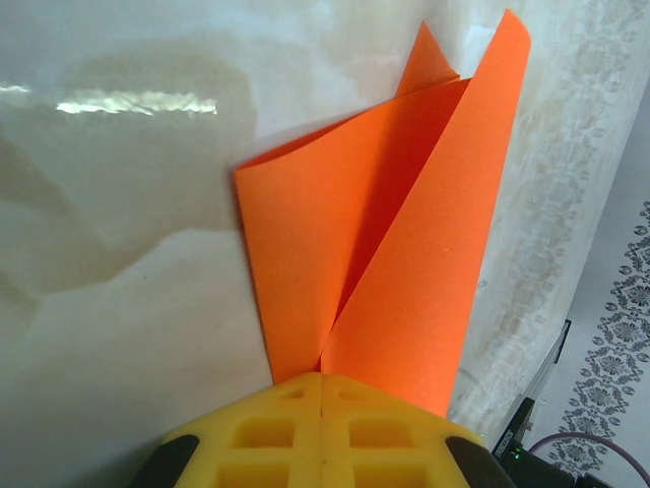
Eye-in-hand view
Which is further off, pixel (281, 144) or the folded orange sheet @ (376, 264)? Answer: The folded orange sheet @ (376, 264) is the farther one.
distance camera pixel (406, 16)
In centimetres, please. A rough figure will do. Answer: It's roughly 8 centimetres from the lens.
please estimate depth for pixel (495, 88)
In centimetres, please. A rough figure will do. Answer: About 12 centimetres.
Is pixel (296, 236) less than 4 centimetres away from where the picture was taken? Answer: Nope
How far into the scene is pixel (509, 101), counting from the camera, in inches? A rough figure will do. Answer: I'd estimate 5 inches.
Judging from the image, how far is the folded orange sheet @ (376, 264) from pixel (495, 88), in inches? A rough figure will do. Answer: approx 3 inches
